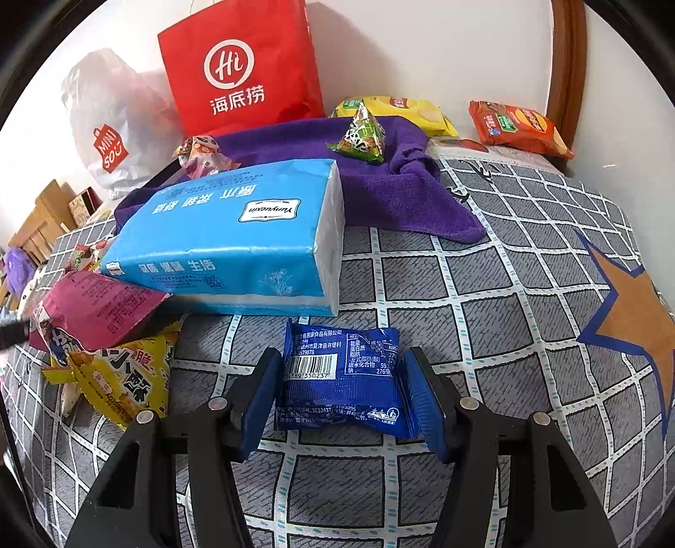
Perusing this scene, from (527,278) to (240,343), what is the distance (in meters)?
0.18

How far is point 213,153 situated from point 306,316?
23.2 centimetres

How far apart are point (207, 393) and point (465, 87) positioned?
0.55m

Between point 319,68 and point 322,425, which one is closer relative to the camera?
point 322,425

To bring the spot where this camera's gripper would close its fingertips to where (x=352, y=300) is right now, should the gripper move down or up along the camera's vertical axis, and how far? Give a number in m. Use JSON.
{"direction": "up", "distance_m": 0.029}

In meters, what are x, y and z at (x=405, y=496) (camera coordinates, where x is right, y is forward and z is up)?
(0.024, 0.075, -0.082)

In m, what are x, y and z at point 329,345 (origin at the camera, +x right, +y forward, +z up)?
(-0.006, 0.113, -0.026)

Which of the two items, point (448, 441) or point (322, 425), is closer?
point (448, 441)

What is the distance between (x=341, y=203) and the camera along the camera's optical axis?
159 mm

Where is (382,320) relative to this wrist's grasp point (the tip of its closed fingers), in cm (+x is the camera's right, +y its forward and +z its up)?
(2.0, 0.6, 1.9)

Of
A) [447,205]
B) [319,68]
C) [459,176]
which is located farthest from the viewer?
[319,68]

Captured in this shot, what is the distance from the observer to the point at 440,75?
0.32 metres

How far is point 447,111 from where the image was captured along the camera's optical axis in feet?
1.22

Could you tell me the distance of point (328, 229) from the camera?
118 millimetres

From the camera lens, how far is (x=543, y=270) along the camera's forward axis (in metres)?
0.14

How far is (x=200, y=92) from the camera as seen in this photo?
0.898ft

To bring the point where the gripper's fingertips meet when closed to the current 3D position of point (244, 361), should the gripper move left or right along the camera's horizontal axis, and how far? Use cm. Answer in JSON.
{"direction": "left", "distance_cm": 5.3}

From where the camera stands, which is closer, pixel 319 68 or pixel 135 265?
pixel 135 265

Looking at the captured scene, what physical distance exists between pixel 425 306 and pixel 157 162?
487mm

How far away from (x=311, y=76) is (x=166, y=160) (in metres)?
0.29

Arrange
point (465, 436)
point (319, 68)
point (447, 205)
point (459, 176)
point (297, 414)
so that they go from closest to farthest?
point (465, 436) < point (297, 414) < point (447, 205) < point (459, 176) < point (319, 68)

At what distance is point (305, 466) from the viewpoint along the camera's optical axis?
0.294ft

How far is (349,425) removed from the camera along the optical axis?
0.10 metres

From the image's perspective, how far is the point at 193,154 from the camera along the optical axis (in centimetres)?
23.3

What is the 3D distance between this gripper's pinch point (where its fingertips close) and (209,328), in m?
0.08

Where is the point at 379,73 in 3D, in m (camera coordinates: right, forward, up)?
(0.063, 0.333, 0.369)

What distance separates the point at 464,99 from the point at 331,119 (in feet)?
0.89
